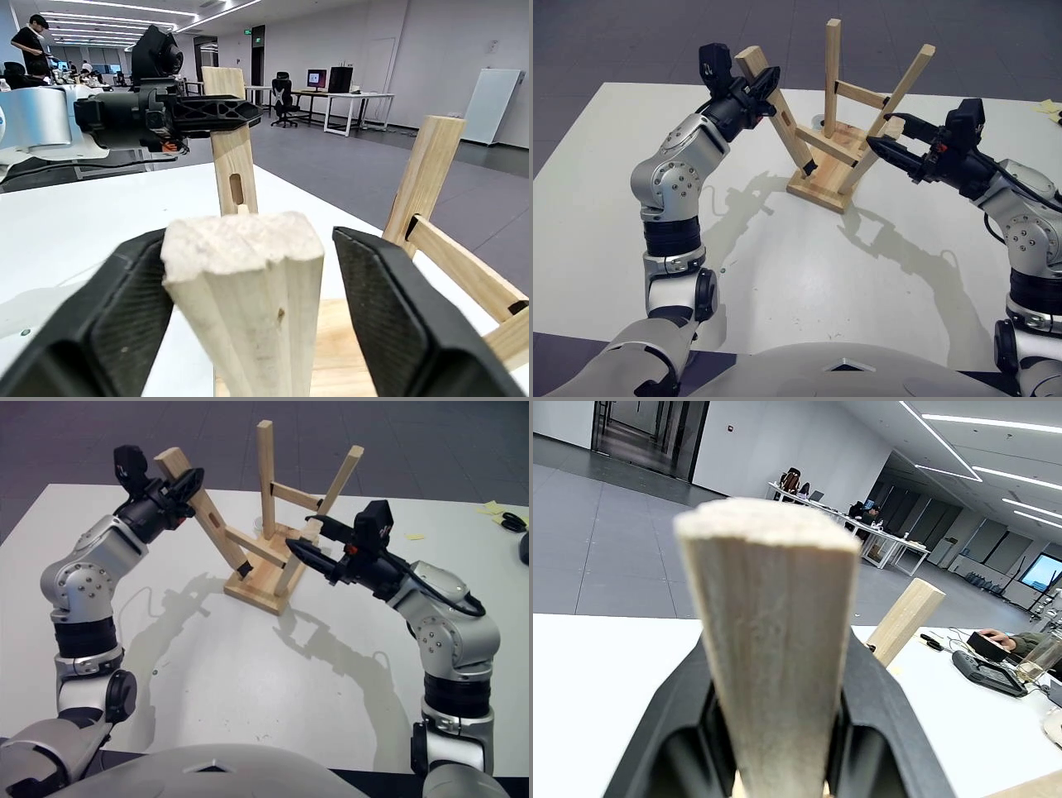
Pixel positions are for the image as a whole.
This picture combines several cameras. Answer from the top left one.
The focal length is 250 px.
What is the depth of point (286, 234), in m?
0.08
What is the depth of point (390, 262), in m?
0.07
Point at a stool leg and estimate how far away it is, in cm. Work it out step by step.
Pixel: (260, 323)
Edges: (170, 295), (318, 308)
Apparent size = √((318 - 170)² + (308 - 295)²) = 149 px
Physical size ≈ 5.1 cm
Distance from the camera = focal length · physical size / apparent size = 250 · 5.1 / 149 = 8.6 cm
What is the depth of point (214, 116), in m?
0.20
